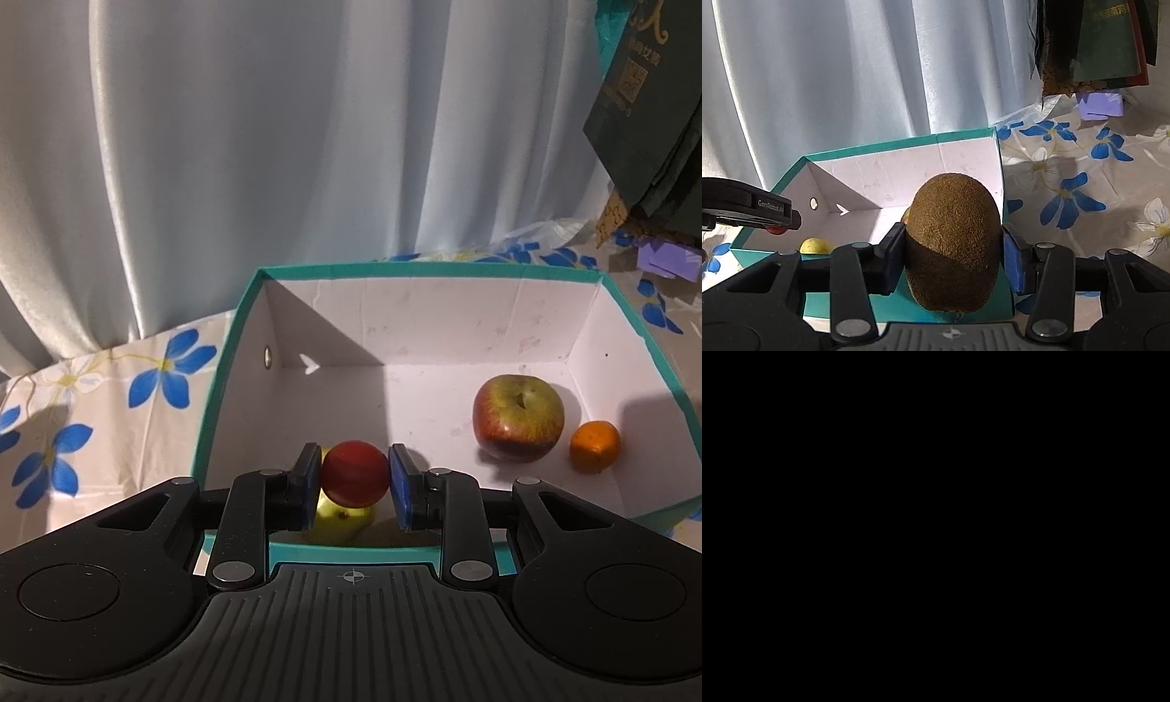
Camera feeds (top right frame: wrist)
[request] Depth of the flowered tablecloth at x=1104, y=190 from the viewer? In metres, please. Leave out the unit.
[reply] 0.425
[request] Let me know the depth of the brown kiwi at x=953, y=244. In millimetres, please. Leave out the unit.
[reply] 112
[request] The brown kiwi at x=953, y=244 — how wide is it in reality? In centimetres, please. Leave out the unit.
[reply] 3.4
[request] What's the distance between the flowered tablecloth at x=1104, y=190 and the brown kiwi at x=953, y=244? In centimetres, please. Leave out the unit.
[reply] 37.8
